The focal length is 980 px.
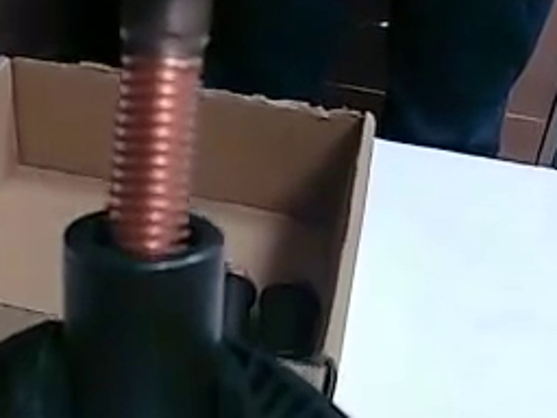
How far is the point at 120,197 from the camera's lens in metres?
0.117

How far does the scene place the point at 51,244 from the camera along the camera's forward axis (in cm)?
37.4

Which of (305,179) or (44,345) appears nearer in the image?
(44,345)

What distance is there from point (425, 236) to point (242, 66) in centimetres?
51.6

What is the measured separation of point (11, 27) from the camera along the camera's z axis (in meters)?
1.480

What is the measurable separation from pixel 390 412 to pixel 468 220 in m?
0.132

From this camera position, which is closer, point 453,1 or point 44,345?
point 44,345

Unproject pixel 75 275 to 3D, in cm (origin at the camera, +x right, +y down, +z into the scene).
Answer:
(-2.5, 0.8, 11.7)

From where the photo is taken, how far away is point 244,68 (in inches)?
35.66

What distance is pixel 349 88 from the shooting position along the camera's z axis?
125.7 cm

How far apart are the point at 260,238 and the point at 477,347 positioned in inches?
3.68

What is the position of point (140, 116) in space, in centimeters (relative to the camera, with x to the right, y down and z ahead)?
(-1.6, -1.1, 11.6)

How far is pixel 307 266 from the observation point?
1.258 ft

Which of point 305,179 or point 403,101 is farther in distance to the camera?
point 403,101

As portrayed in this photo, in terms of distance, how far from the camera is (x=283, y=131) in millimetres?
395

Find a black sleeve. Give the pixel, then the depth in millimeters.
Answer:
[138, 364], 118 millimeters

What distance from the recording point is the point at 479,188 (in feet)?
1.503
